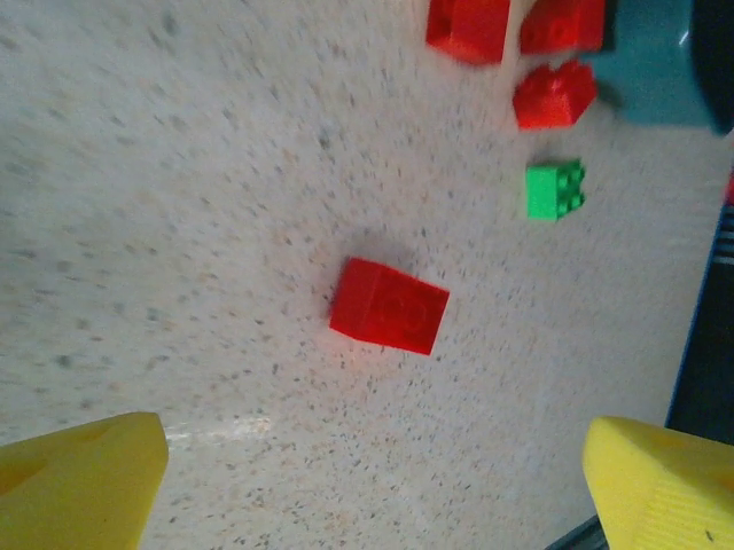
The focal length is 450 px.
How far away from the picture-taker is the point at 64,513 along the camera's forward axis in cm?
6.6

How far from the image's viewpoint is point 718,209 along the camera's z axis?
591 mm

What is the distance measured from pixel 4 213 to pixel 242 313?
7.6 cm

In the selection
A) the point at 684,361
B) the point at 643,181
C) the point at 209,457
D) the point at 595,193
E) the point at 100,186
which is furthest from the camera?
the point at 684,361

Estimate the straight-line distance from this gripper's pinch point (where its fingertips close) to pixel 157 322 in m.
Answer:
0.090

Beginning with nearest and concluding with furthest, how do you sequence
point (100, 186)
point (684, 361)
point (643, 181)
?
1. point (100, 186)
2. point (643, 181)
3. point (684, 361)

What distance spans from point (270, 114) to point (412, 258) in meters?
0.097

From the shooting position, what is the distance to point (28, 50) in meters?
0.113

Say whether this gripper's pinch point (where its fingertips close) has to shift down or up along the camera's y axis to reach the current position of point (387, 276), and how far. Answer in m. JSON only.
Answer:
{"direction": "up", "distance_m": 0.033}

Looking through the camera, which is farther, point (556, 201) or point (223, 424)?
point (556, 201)

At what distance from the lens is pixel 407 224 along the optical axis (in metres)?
0.213

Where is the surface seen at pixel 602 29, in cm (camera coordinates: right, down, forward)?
(13.4, -14.0, 25.2)

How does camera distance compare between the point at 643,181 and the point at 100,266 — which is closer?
the point at 100,266

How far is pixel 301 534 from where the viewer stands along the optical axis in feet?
0.677

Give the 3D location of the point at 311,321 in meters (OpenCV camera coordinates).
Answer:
(-0.023, 0.020, 0.187)

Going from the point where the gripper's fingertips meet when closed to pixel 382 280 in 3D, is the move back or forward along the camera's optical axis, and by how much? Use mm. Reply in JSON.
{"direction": "forward", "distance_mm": 84}

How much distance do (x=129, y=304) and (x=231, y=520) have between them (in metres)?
0.101

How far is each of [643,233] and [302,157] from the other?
0.387 metres

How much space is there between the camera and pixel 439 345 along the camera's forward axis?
0.248 meters

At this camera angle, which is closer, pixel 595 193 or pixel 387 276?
pixel 387 276

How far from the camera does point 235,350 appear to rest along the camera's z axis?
167mm

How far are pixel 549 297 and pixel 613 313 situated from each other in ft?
0.434

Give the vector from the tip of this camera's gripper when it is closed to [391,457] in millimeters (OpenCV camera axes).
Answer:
(12, 64, 146)

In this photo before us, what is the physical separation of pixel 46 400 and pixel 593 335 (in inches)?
15.50

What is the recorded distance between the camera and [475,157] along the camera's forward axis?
0.237 m

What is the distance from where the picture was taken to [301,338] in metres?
0.186

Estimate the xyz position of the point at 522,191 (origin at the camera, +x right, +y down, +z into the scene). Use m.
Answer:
(0.095, -0.050, 0.273)
